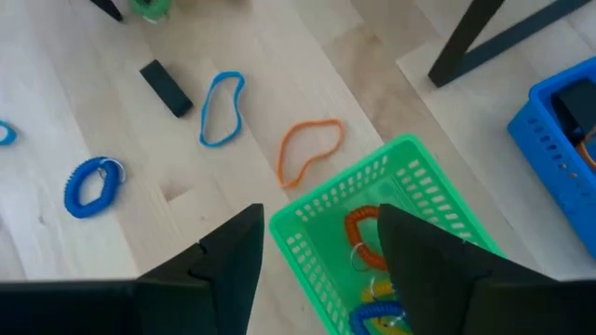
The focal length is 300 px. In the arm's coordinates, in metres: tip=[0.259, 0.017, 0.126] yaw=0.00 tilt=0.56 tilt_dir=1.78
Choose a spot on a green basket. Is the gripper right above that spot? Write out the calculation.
Green basket: pixel (398, 178)
Going straight down, the gripper lands at: (331, 222)
Offset right in the picture ≈ 0.053 m
Offset up in the picture ≈ 0.035 m
Picture right, in the arm's axes = (cos(yaw), sin(yaw)) = (cos(0.00), sin(0.00)) = (1.000, 0.000)
Picture up, in the arm's axes = (-sin(yaw), cos(yaw)) = (0.000, 1.000)
Move = offset right · picture right + offset up · picture up = 0.053 · (1.000, 0.000) + 0.035 · (0.000, 1.000) = (0.053, 0.035) m
Target = tip + move = (0.259, 0.017) + (0.053, 0.035) = (0.312, 0.052) m
Distance to move = √(0.053² + 0.035²) = 0.064 m
Lined up (within 0.02 m)? 0.064 ≥ 0.02, so no
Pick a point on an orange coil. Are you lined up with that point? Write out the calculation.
Orange coil: pixel (367, 212)
Going straight down, the gripper lands at: (331, 222)
Offset right in the picture ≈ 0.028 m
Offset up in the picture ≈ 0.008 m
Picture right, in the arm's axes = (cos(yaw), sin(yaw)) = (cos(0.00), sin(0.00)) = (1.000, 0.000)
Picture up, in the arm's axes = (-sin(yaw), cos(yaw)) = (0.000, 1.000)
Move = offset right · picture right + offset up · picture up = 0.028 · (1.000, 0.000) + 0.008 · (0.000, 1.000) = (0.028, 0.008) m
Target = tip + move = (0.259, 0.017) + (0.028, 0.008) = (0.287, 0.025) m
Distance to move = √(0.028² + 0.008²) = 0.029 m
Lined up (within 0.02 m)? 0.029 ≥ 0.02, so no
